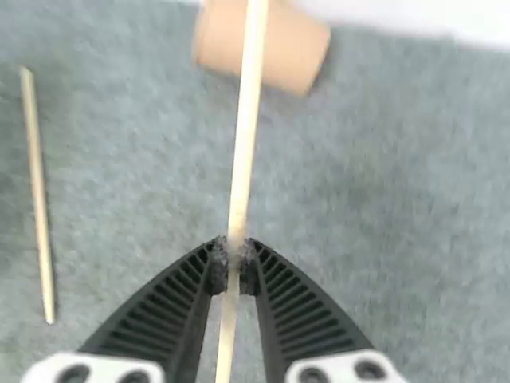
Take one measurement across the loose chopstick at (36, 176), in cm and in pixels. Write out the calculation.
Physical size ≈ 19.3 cm
Edge pixels: (26, 67), (51, 323)
Size in pixels = √((51 − 26)² + (323 − 67)²) = 257 px
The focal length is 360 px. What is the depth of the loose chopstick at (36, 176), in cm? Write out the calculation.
Distance from the camera = focal length × physical size ÷ size in pixels = 360 × 19.3 ÷ 257 = 27.0 cm
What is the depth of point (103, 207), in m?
0.262
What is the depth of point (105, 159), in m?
0.269
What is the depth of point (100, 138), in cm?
27.3
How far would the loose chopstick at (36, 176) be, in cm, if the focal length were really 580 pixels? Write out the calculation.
Distance from the camera = focal length × physical size ÷ size in pixels = 580 × 19.3 ÷ 257 = 43.6 cm
